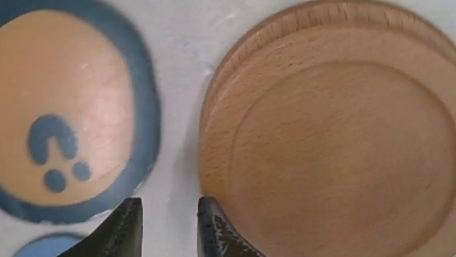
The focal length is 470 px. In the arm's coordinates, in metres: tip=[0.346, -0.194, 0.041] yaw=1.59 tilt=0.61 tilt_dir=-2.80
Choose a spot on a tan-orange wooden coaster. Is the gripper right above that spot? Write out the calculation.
Tan-orange wooden coaster: at (351, 156)
Spot straight below the gripper: (186, 181)
Error right in the picture ≈ 0.055 m
Error up in the picture ≈ 0.017 m
Picture right, in the arm's axes = (cos(yaw), sin(yaw)) = (cos(1.59), sin(1.59)) = (-0.019, 1.000)
Picture up, in the arm's axes = (-sin(yaw), cos(yaw)) = (-1.000, -0.019)
Move = error right × picture right + error up × picture up = 0.055 × (-0.019, 1.000) + 0.017 × (-1.000, -0.019) = (-0.018, 0.055) m
Goal = tip + move = (0.346, -0.194) + (-0.018, 0.055) = (0.328, -0.139) m
Length of the move = √((-0.018)² + 0.055²) = 0.058 m
Lined up (within 0.02 m)? 0.058 ≥ 0.02, so no
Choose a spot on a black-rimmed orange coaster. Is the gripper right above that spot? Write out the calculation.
Black-rimmed orange coaster: at (54, 105)
Spot straight below the gripper: (186, 181)
Error right in the picture ≈ -0.049 m
Error up in the picture ≈ 0.027 m
Picture right, in the arm's axes = (cos(yaw), sin(yaw)) = (cos(1.59), sin(1.59)) = (-0.019, 1.000)
Picture up, in the arm's axes = (-sin(yaw), cos(yaw)) = (-1.000, -0.019)
Move = error right × picture right + error up × picture up = -0.049 × (-0.019, 1.000) + 0.027 × (-1.000, -0.019) = (-0.026, -0.050) m
Goal = tip + move = (0.346, -0.194) + (-0.026, -0.050) = (0.320, -0.244) m
Length of the move = √((-0.026)² + (-0.050)²) = 0.056 m
Lined up (within 0.02 m)? 0.056 ≥ 0.02, so no
